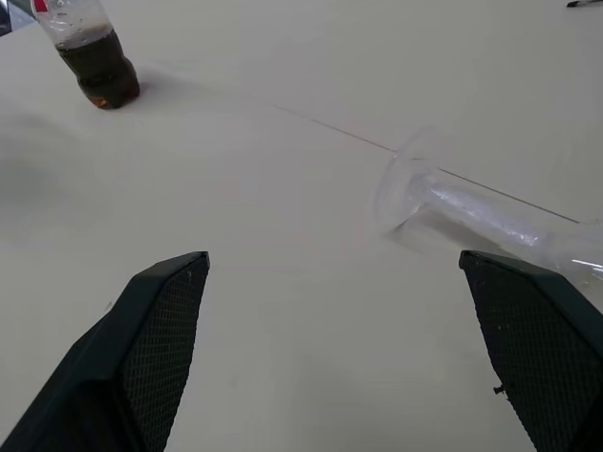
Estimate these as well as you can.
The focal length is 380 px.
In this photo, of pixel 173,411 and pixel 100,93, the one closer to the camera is pixel 173,411.
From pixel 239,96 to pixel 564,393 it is 37.1 cm.
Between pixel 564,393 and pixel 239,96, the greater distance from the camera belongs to pixel 239,96.
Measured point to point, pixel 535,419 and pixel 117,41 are 45.1 cm apart.
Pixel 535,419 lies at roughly 7.2 cm from the camera.
